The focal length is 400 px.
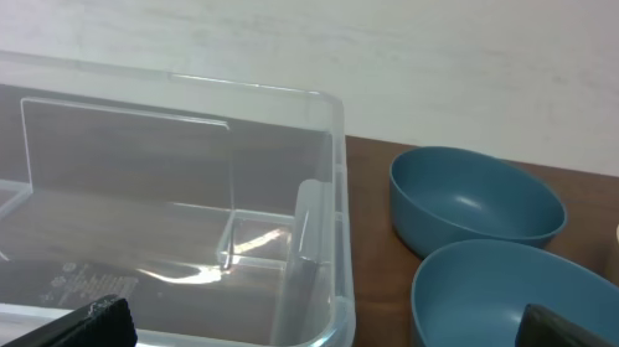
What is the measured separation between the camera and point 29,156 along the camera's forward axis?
39.3 cm

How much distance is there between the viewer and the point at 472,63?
53.6cm

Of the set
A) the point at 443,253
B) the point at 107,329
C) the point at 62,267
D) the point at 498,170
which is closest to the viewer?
the point at 107,329

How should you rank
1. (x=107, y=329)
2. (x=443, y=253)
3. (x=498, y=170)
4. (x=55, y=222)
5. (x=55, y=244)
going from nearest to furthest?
(x=107, y=329), (x=443, y=253), (x=55, y=244), (x=55, y=222), (x=498, y=170)

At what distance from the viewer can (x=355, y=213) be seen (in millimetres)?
435

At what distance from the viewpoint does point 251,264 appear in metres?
0.344

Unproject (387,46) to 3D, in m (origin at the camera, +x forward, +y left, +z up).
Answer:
(0.537, -0.104, 0.168)

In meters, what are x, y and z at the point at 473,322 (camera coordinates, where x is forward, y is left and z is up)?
(0.308, -0.129, -0.117)

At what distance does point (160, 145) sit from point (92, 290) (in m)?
0.134

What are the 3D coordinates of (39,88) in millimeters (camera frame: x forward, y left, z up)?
(359, 237, 75)

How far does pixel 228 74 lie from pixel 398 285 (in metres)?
0.387

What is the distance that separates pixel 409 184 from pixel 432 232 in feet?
0.378

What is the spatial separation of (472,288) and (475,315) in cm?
2.3

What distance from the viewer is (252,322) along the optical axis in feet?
0.967

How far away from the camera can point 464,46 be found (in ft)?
1.729

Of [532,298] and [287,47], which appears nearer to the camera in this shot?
[532,298]

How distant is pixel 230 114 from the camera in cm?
34.4

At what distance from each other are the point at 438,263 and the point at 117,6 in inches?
21.04

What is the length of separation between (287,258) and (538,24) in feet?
1.433

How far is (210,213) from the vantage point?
0.391 meters

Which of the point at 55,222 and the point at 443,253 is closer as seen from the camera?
the point at 443,253

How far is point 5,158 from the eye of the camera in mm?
397
